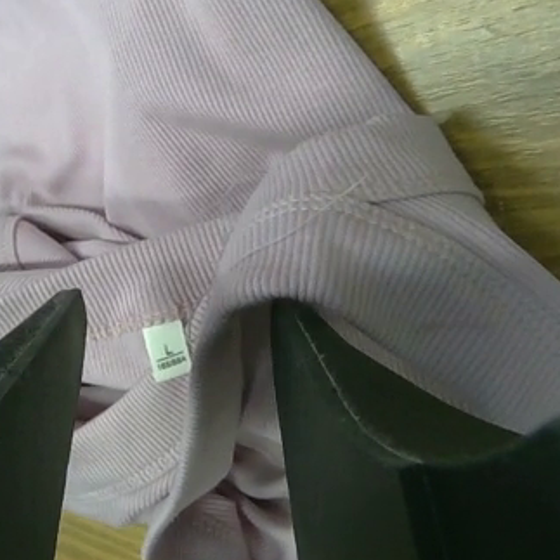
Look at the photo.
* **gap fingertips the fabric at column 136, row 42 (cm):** 8
